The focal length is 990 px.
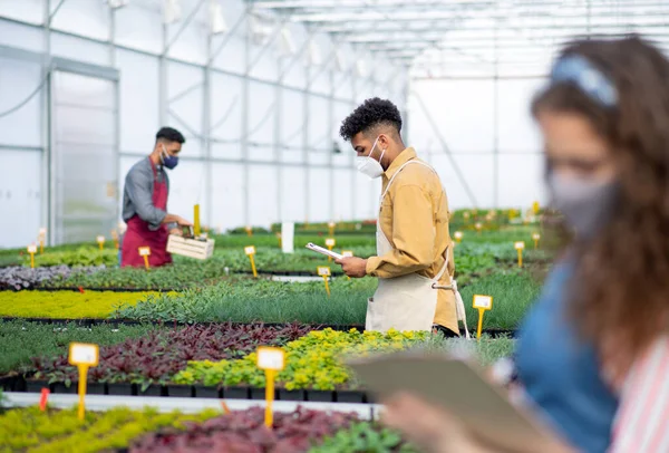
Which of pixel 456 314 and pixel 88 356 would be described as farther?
pixel 456 314

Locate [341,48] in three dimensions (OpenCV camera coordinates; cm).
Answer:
(19, -466, 2592)

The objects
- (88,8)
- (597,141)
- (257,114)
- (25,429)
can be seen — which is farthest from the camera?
(257,114)

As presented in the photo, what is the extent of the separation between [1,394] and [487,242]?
9424 mm

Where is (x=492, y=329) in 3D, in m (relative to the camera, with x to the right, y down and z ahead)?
(0.81, 0.53, 5.08)

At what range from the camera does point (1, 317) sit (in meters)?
5.51

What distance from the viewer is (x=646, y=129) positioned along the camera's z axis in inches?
52.1

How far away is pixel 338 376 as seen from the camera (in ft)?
11.5

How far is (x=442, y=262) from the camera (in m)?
4.30

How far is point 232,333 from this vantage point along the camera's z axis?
15.1 ft

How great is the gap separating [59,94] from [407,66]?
58.9ft

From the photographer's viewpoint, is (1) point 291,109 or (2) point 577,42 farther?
(1) point 291,109

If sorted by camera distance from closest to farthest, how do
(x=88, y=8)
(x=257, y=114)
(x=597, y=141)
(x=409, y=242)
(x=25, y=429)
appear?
(x=597, y=141), (x=25, y=429), (x=409, y=242), (x=88, y=8), (x=257, y=114)

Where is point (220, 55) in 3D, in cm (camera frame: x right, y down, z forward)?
(-219, -328, 1894)

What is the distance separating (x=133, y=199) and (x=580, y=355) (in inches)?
238

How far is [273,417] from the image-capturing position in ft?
9.41

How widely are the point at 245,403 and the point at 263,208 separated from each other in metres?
18.0

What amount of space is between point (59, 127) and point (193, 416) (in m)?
11.8

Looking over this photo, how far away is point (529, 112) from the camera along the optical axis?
1.46 m

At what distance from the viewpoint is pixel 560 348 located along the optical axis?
1410 millimetres

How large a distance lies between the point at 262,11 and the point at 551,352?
19.8m

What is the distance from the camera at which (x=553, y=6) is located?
898 inches

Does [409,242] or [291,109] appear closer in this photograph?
[409,242]
